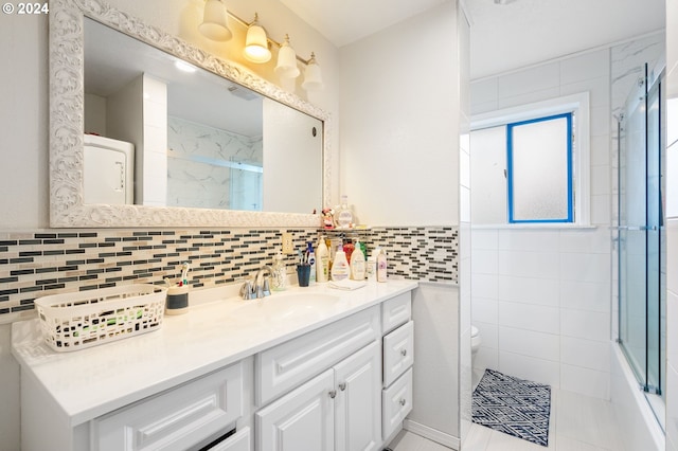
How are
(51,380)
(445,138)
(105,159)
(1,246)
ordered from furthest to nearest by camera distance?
(445,138) > (105,159) > (1,246) > (51,380)

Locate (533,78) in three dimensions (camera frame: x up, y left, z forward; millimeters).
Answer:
(1115, -1478, 2303)

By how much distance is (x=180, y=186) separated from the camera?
1227mm

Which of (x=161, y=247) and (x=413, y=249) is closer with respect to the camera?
(x=161, y=247)

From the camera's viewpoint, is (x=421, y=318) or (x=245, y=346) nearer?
(x=245, y=346)

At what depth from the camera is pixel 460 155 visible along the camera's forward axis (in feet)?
5.38

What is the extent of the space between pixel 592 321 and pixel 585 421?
637 millimetres

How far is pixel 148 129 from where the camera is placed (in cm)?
113

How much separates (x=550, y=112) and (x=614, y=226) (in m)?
0.93

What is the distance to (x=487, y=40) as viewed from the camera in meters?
2.02

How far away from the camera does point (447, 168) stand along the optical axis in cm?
166

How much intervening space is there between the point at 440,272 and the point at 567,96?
1667 mm

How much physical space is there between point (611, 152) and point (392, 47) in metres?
1.62

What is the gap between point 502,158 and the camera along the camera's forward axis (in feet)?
8.38

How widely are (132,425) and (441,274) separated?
1.44 m

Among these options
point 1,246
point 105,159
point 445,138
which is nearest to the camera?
point 1,246

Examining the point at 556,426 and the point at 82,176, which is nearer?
the point at 82,176

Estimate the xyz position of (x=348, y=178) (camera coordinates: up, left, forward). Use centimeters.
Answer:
(32, -6, 203)

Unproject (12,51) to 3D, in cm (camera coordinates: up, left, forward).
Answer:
(49, 92, 85)

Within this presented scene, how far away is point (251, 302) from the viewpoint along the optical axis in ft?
4.33

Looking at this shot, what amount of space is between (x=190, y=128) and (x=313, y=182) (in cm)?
78

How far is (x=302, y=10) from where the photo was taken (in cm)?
171

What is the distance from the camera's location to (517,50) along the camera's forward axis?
2.12 m
